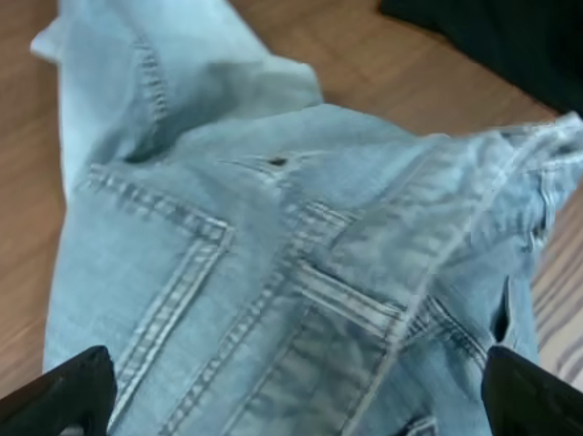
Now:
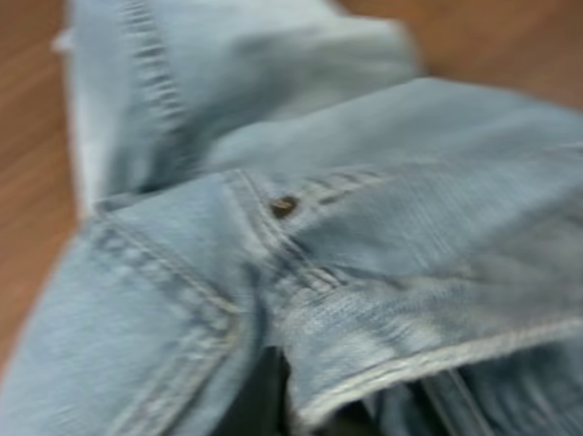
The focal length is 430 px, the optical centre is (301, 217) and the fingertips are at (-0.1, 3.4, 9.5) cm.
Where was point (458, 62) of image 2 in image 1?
[345, 96]
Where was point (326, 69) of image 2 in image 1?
[263, 91]
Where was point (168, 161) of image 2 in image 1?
[145, 144]
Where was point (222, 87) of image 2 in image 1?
[195, 95]
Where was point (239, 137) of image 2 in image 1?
[201, 132]
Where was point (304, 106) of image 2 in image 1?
[245, 115]
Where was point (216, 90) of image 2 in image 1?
[191, 96]
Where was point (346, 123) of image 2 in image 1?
[277, 128]
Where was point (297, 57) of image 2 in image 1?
[247, 80]
